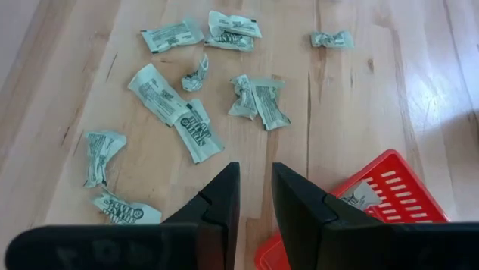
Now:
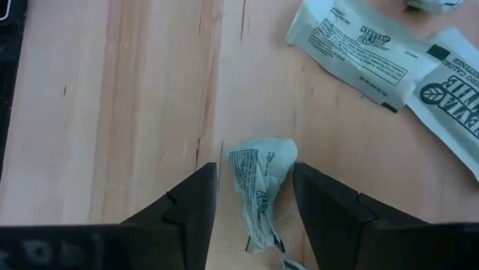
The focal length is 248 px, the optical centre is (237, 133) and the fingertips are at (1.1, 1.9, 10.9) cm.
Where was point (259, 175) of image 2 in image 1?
[103, 148]
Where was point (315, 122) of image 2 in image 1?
[135, 127]
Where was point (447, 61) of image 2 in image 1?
[191, 110]
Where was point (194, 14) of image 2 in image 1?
[82, 63]
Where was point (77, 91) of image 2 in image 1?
out of view
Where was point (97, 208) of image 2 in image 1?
out of view
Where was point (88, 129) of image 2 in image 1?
out of view
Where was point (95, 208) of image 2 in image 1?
out of view
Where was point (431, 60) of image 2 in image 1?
[186, 108]
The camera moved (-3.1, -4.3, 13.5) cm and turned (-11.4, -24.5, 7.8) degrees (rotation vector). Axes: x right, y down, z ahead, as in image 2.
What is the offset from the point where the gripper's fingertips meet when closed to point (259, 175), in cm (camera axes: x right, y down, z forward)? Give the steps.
Match in image 1: (103, 148)
Lens distortion: small
Corrected for the turn = (103, 148) rotated by (11.4, 24.5, -7.8) degrees = (220, 108)
Disparity in y = 108 - 175 = -67 px
Pixels from centre = 108 - 133 = -25 px
Depth = (focal length × move down - pixels from centre × move ahead) / disparity = (248 × (-4.3) - (-25) × 13.5) / (-67) = (-1066.4 - (-337.5)) / (-67) = -728.9 / (-67) = 10.9 cm
Right of the camera = (x - centre x) × depth / focal length = (259 - 237) × 10.9 / 248 = 1.0 cm
Down from the camera = (y - centre y) × depth / focal length = (175 - 133) × 10.9 / 248 = 1.8 cm
Offset = (right, down, depth) - fingertips = (1.0, 1.8, 10.9) - (1.1, 1.9, 10.9) = (-0.1, -0.1, 0.0) cm
Between the fingers? yes
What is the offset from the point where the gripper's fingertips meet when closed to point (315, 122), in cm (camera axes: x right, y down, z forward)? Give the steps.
Match in image 1: (135, 127)
Lens distortion: small
Corrected for the turn = (135, 127) rotated by (11.4, 24.5, -7.8) degrees = (242, 85)
Disparity in x = 242 - 315 = -73 px
Pixels from centre = 242 - 237 = 5 px
Depth = (focal length × move right - pixels from centre × move ahead) / disparity = (248 × (-3.1) - 5 × 13.5) / (-73) = (-768.8 - 67.5) / (-73) = -836.3 / (-73) = 11.5 cm
Right of the camera = (x - centre x) × depth / focal length = (315 - 237) × 11.5 / 248 = 3.6 cm
Down from the camera = (y - centre y) × depth / focal length = (122 - 133) × 11.5 / 248 = -0.5 cm
Offset = (right, down, depth) - fingertips = (3.6, -0.5, 11.5) - (1.1, 1.9, 10.9) = (2.5, -2.4, 0.6) cm
Between the fingers? no
